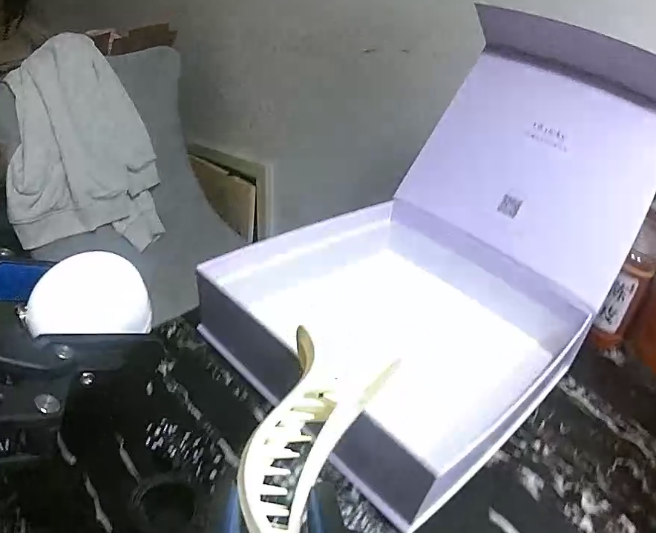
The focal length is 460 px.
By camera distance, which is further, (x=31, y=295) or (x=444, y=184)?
(x=444, y=184)

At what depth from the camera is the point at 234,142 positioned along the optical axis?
104.0 centimetres

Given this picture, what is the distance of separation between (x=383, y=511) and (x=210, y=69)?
1.037m

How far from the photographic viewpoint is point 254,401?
0.295m

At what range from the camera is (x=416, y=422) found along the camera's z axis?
28.9 centimetres

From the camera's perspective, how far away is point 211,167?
1.090m

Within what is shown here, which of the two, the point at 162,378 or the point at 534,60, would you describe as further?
the point at 534,60

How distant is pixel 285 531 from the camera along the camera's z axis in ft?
0.324

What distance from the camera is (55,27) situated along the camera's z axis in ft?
5.542

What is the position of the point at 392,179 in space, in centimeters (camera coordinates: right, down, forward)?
(10.9, -14.9, 75.5)

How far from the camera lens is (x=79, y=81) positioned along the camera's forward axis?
776 mm

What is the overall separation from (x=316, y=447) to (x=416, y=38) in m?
0.664

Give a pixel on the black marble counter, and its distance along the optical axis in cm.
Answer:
(536, 516), 23.3 cm

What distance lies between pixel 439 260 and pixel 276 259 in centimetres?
15.9

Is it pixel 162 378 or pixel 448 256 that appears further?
pixel 448 256

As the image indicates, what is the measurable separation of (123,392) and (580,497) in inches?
12.96

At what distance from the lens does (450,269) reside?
0.425m

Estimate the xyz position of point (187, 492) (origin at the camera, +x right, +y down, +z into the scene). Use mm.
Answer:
(-73, 116, 207)
